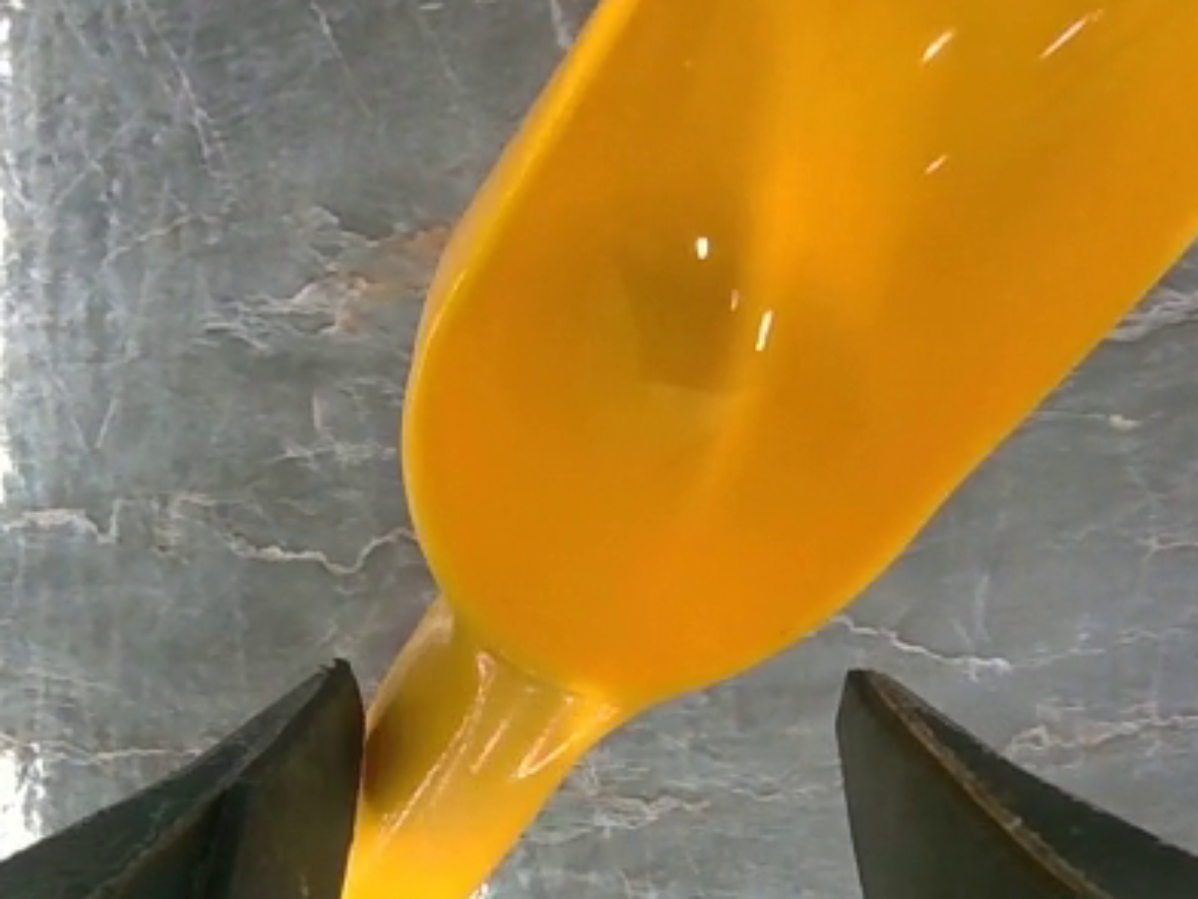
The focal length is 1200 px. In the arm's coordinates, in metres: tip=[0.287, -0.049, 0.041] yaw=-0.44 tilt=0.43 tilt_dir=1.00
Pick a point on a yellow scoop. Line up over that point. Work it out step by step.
Yellow scoop: at (931, 68)
Spot straight below the gripper: (601, 702)
Offset right in the image: about 0.027 m
Offset up in the image: about 0.076 m
Image right, in the arm's axes = (cos(yaw), sin(yaw)) = (cos(-0.44), sin(-0.44)) = (0.905, -0.426)
Image up, in the arm's axes = (-sin(yaw), cos(yaw)) = (0.426, 0.905)
Move = offset right * image right + offset up * image up = 0.027 * (0.905, -0.426) + 0.076 * (0.426, 0.905) = (0.057, 0.057) m
Goal = tip + move = (0.287, -0.049) + (0.057, 0.057) = (0.344, 0.008) m
Distance to move = sqrt(0.057^2 + 0.057^2) = 0.081 m
Lined up before moving (within 0.02 m)? 0.081 >= 0.02, so no
